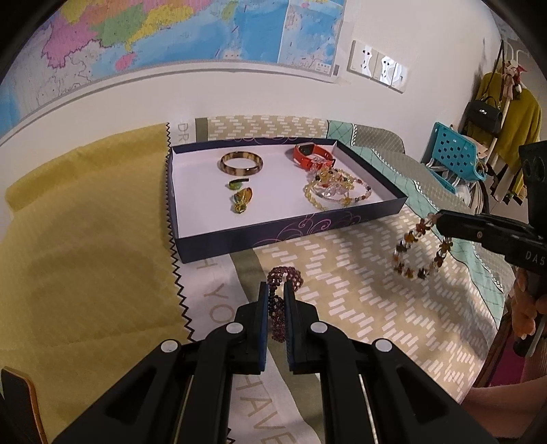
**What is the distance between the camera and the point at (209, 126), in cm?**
around 32.4 cm

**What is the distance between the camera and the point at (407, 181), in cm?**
around 34.5 cm

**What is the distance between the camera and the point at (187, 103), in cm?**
around 29.5 cm

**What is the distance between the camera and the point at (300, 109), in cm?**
around 39.3 cm

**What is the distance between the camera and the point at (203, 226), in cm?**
around 19.8 cm

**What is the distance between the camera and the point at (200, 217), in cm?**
around 20.8 cm

